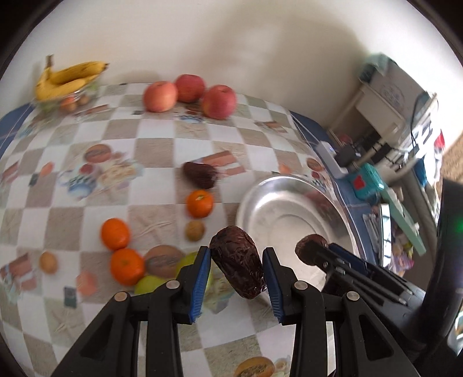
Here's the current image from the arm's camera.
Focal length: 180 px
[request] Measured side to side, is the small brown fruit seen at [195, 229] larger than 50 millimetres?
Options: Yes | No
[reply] No
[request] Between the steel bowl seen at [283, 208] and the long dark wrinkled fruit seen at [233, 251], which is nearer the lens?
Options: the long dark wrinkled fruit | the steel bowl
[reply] the long dark wrinkled fruit
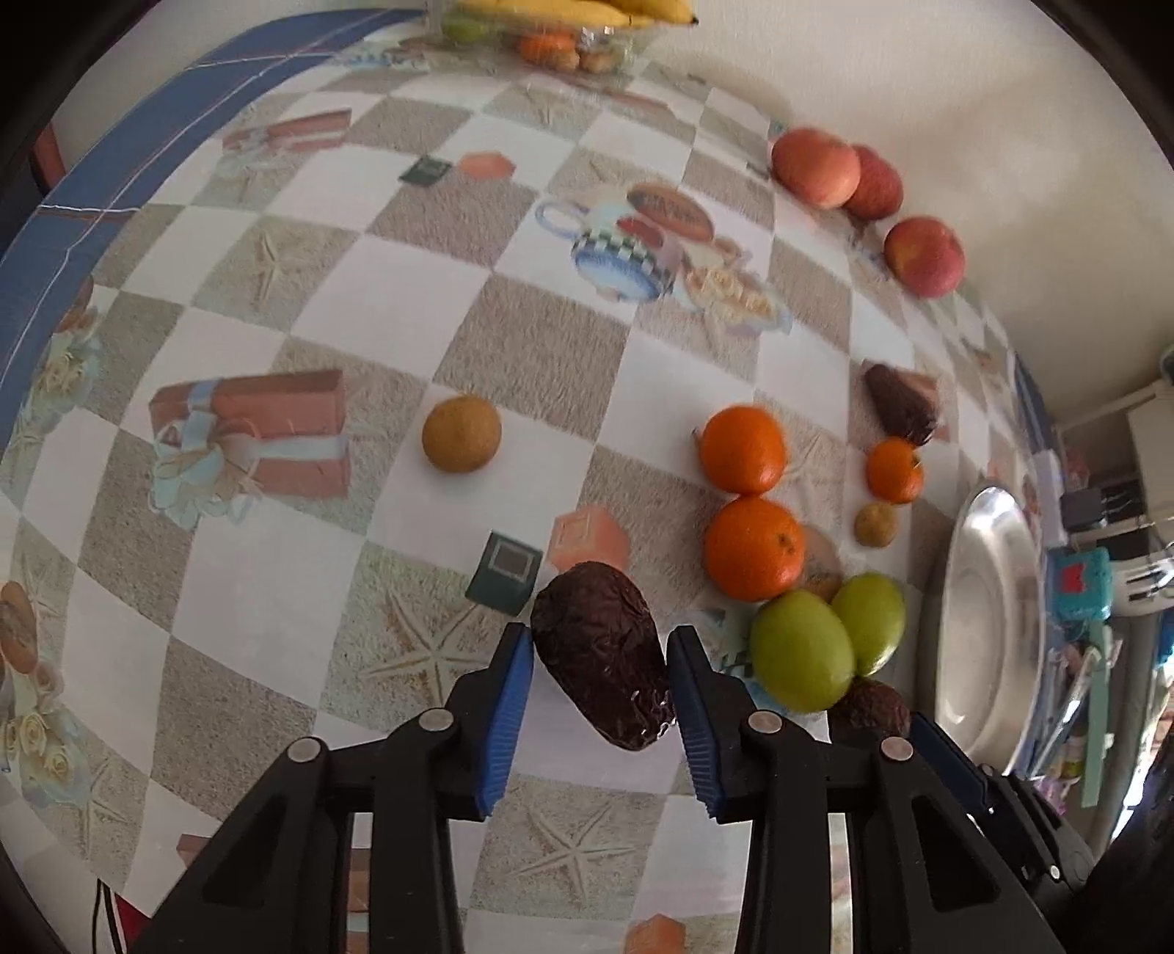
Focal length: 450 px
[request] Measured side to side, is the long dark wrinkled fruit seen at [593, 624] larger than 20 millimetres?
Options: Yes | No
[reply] Yes
